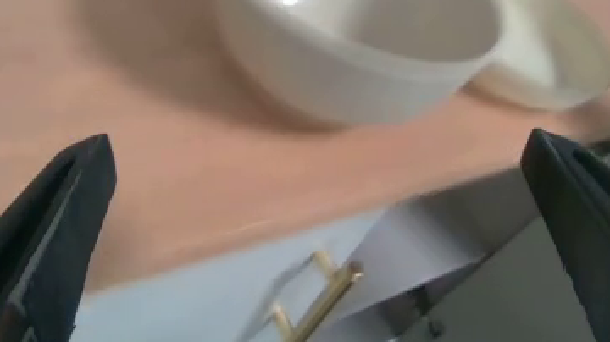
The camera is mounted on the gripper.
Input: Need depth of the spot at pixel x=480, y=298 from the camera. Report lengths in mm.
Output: It's about 796 millimetres away.
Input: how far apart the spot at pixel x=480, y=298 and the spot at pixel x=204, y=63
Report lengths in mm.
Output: Best guess: 654 millimetres.
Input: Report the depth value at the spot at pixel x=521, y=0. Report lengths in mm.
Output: Approximately 414 millimetres.
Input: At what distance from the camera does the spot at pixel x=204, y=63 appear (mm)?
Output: About 264 millimetres from the camera.
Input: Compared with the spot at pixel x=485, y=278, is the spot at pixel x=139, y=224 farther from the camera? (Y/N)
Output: N
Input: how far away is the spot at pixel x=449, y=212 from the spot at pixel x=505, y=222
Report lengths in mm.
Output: Approximately 82 millimetres.
